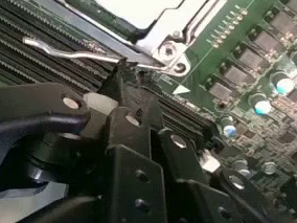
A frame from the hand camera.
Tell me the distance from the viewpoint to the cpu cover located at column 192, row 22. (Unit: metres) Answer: 0.19
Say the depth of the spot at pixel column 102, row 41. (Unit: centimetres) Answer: 19
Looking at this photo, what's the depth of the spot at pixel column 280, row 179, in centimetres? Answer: 25
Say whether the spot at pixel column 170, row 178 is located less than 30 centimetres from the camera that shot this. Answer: yes
